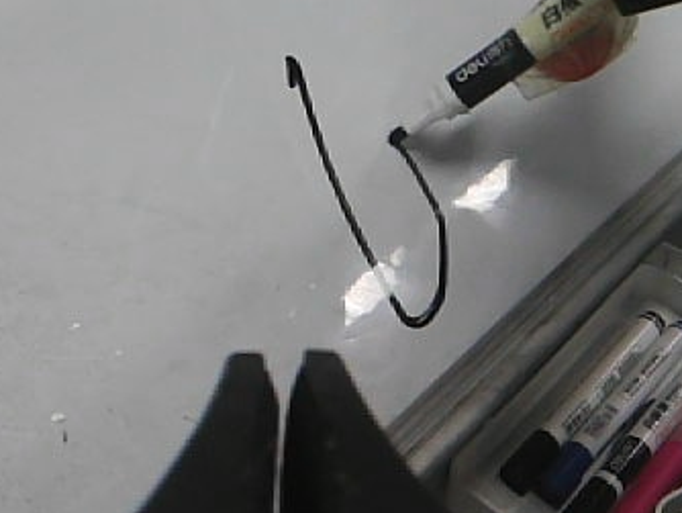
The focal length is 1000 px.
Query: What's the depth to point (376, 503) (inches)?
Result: The camera is 3.3 inches from point (376, 503).
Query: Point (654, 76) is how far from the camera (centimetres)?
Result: The depth is 43.2 centimetres.
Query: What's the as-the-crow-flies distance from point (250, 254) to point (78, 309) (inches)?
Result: Looks like 2.3 inches.
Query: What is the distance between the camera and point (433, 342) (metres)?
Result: 0.341 metres from the camera.
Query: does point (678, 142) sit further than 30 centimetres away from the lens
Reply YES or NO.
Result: YES
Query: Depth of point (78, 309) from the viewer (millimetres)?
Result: Depth: 278 millimetres.
